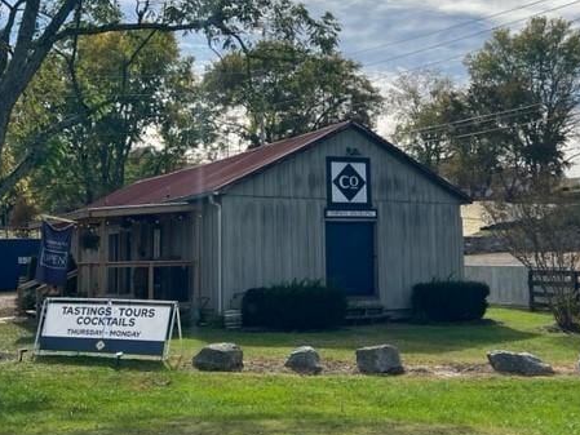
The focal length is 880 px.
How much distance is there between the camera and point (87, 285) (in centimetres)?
2303

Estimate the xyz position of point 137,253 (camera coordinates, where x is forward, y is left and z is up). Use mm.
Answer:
(24661, 4233, -1001)

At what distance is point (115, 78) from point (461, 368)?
22.7 metres

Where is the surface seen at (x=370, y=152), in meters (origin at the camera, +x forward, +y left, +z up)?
(21.80, -1.98, 1.60)

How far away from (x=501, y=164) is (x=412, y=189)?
1752 inches

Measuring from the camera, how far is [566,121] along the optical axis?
64201 millimetres

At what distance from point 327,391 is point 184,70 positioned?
95.1 feet

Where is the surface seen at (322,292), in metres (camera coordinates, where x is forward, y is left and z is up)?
(19.35, -0.71, -1.63)

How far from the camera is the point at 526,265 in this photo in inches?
862

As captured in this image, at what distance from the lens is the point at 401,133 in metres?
67.3

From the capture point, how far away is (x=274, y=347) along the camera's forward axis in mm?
15784

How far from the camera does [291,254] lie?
67.6 feet

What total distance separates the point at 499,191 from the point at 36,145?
14744mm

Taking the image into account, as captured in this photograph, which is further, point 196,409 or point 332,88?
point 332,88

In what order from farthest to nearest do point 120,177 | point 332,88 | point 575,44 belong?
point 575,44 > point 120,177 > point 332,88

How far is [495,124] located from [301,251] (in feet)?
153

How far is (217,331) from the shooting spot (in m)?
18.8

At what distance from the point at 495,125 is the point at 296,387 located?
185ft

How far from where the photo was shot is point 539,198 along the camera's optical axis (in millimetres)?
21118

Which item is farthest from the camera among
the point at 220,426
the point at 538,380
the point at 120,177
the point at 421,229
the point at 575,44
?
the point at 575,44

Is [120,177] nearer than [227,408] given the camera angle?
No

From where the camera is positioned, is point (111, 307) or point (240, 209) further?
point (240, 209)

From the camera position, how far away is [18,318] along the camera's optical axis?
22.0 m
